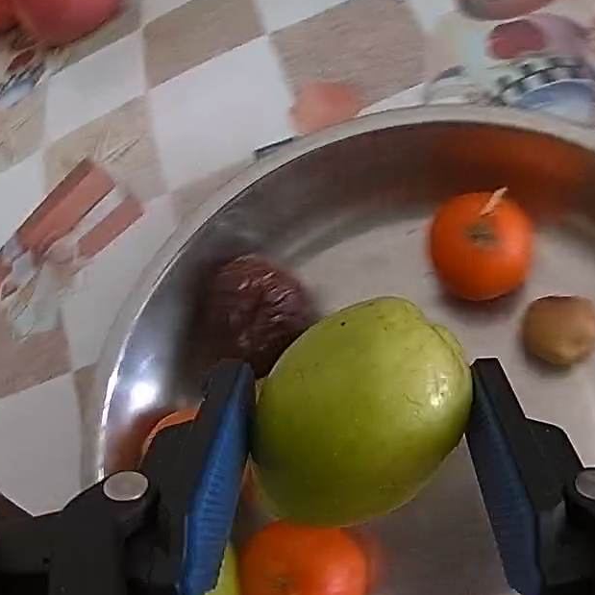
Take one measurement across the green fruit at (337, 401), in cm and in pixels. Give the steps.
Physical size ≈ 3.6 cm
Edges: (282, 356), (430, 476)
Size in the image = √((430 - 282)² + (476 - 356)²) = 191 px
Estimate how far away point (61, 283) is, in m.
0.243
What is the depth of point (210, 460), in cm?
8.7
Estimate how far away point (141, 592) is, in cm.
6.3
